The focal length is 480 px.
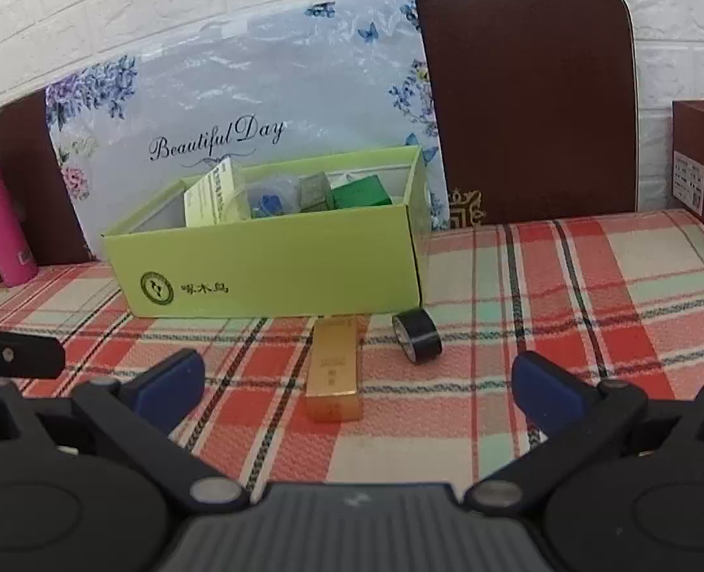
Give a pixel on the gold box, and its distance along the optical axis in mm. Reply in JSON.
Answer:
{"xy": [334, 374], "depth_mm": 291}

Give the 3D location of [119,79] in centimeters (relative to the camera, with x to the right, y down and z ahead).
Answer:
(-27.5, -23.6, 47.9)

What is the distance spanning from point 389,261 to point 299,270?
0.070m

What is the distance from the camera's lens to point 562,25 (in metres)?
0.377

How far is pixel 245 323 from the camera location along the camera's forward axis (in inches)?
15.65

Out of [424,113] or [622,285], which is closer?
[622,285]

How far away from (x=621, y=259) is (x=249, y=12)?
44.1 centimetres

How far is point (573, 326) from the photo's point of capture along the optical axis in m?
0.312

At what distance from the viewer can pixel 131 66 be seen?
1.542 feet

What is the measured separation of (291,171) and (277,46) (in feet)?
0.433

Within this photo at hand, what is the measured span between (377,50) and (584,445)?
435 mm

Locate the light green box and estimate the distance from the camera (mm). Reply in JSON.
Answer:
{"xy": [278, 280], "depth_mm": 377}

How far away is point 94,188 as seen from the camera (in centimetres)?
55.5

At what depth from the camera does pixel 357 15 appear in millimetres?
409

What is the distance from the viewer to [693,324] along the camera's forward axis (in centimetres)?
27.6

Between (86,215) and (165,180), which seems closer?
(165,180)

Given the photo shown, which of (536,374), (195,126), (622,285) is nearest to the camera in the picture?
(536,374)

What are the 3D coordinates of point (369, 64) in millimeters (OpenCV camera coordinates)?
(17, -213, 430)

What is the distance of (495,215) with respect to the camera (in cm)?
48.4
